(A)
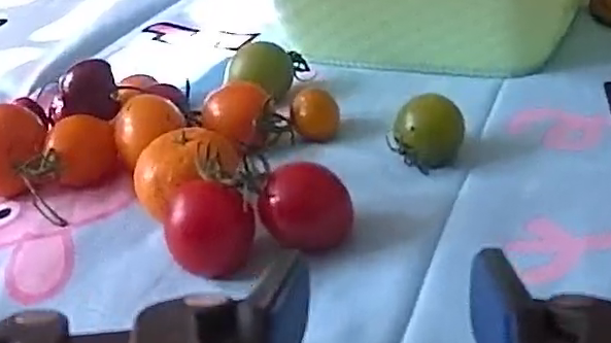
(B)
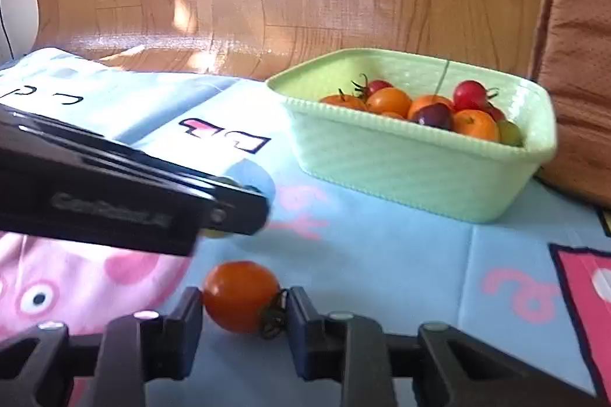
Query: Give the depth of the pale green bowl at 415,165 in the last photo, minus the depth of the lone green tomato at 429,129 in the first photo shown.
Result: -7 cm.
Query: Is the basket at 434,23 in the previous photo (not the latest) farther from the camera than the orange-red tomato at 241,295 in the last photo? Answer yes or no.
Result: Yes.
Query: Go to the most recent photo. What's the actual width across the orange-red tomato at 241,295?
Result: 2 cm.
